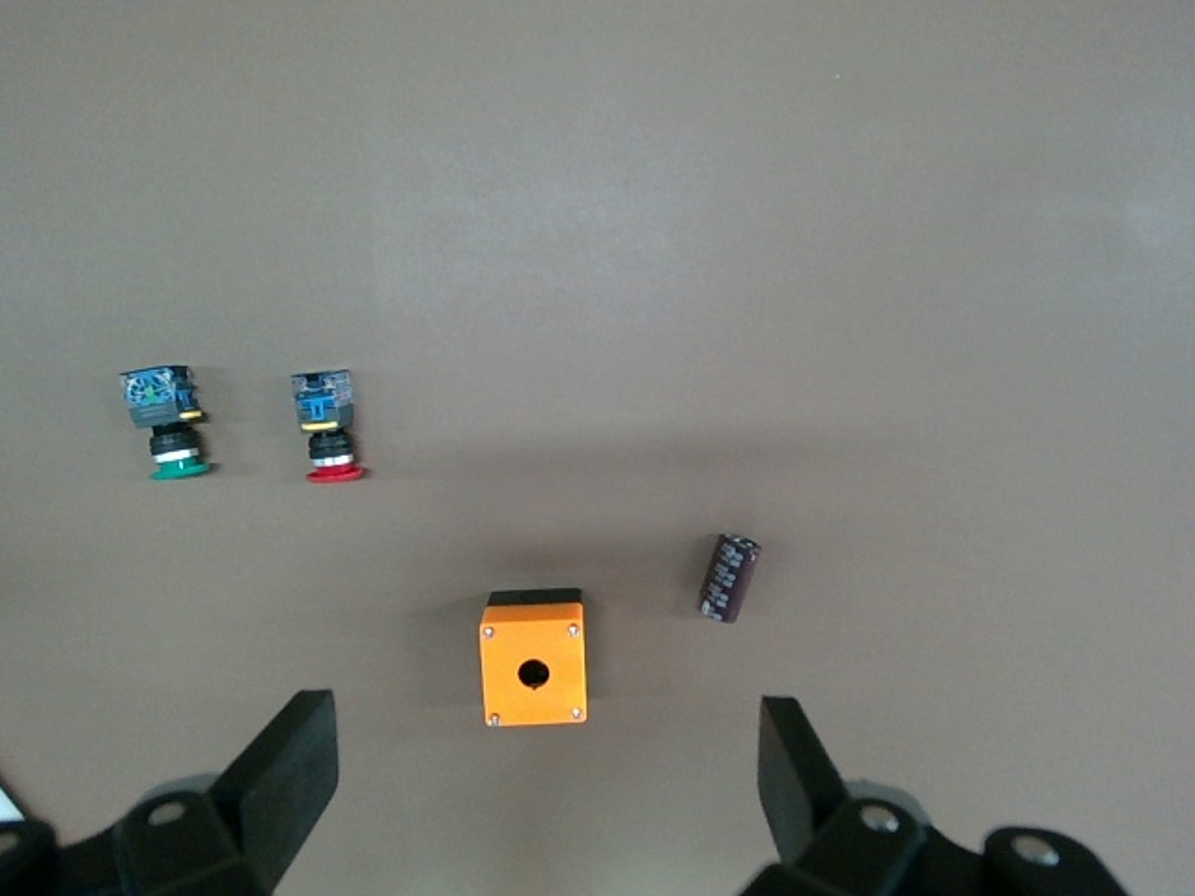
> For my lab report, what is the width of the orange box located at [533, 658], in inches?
That'd be about 2.9 inches.
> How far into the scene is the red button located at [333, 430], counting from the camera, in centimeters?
Depth: 50.3 centimeters.
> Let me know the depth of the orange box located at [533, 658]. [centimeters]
I'd estimate 50.6 centimeters.
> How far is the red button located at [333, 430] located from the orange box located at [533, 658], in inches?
Looks like 8.3 inches.
